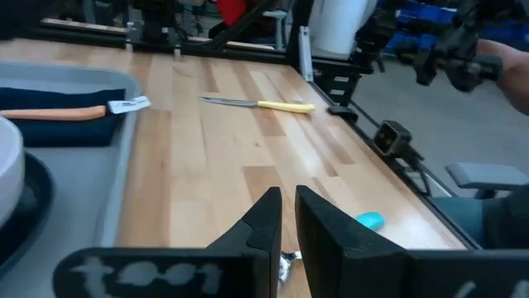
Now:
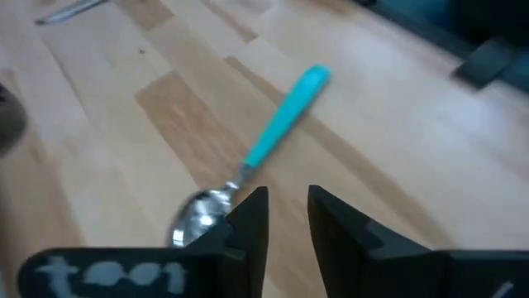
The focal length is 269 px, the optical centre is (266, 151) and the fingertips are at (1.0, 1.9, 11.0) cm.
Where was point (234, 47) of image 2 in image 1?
[319, 173]
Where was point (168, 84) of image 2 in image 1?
[268, 172]
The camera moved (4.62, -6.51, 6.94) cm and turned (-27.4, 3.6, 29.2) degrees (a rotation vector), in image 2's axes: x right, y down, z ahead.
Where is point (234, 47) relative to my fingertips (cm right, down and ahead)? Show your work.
In image 1: (319, 173)
Lens distortion: small
Corrected for the turn = (319, 173) rotated by (27.4, -3.6, -29.2) degrees = (276, 16)
Shift in x = 276 - 234 = 42 px
Pixels from centre = 276 - 266 = 10 px
Depth = (focal length * move right - pixels from centre * move ahead) / shift = (269 * 4.62 - 10 * 6.94) / 42 = (1242.78 - 69.4) / 42 = 1173.38 / 42 = 27.9 cm
Right of the camera = (x - centre x) * depth / focal length = (234 - 266) * 27.9 / 269 = -3.3 cm
Down from the camera = (y - centre y) * depth / focal length = (47 - 151) * 27.9 / 269 = -10.8 cm
From the fingertips = (right, down, depth) - fingertips = (-3.3, -10.8, 27.9) - (1.0, 1.9, 11.0) = (-4.3, -12.7, 16.9) cm
Between the fingers? no
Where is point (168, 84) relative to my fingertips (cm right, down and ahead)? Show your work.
In image 1: (268, 172)
Lens distortion: small
Corrected for the turn = (268, 172) rotated by (27.4, -3.6, -29.2) degrees = (227, 44)
Shift in x = 227 - 168 = 59 px
Pixels from centre = 227 - 266 = -39 px
Depth = (focal length * move right - pixels from centre * move ahead) / shift = (269 * 4.62 - (-39) * 6.94) / 59 = (1242.78 - (-270.66)) / 59 = 1513.44 / 59 = 25.7 cm
Right of the camera = (x - centre x) * depth / focal length = (168 - 266) * 25.7 / 269 = -9.4 cm
Down from the camera = (y - centre y) * depth / focal length = (84 - 151) * 25.7 / 269 = -6.4 cm
From the fingertips = (right, down, depth) - fingertips = (-9.4, -6.4, 25.7) - (1.0, 1.9, 11.0) = (-10.4, -8.3, 14.7) cm
Between the fingers? no
